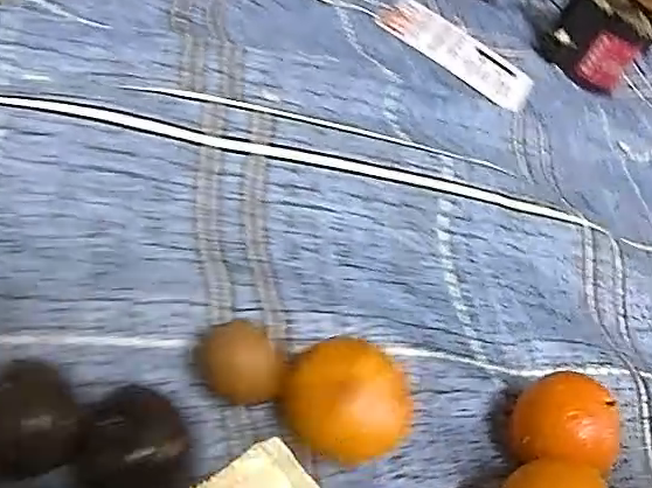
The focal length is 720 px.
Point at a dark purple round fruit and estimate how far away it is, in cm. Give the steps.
Pixel: (27, 417)
Endpoints: (18, 361), (36, 474)
Span in the image = √((36 - 18)² + (474 - 361)²) = 114 px
True span ≈ 2.4 cm
Depth = focal length · true span / span in the image = 720 · 2.4 / 114 = 15.2 cm
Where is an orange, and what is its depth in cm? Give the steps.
Pixel: (345, 396)
Endpoints: (301, 354), (393, 446)
Span in the image = √((393 - 301)² + (446 - 354)²) = 130 px
True span ≈ 3.3 cm
Depth = focal length · true span / span in the image = 720 · 3.3 / 130 = 18.3 cm
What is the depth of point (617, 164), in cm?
34.9
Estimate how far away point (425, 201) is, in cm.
25.4
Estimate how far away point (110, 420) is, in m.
0.15
